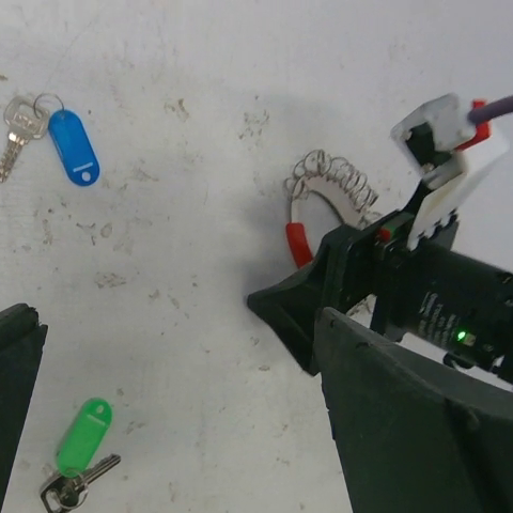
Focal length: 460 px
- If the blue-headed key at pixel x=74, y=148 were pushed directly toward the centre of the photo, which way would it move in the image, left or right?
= right
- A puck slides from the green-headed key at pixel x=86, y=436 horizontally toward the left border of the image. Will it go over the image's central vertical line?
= no
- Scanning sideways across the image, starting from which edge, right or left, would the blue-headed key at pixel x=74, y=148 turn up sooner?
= left
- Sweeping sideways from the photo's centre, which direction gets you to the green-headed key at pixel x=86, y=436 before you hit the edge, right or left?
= left
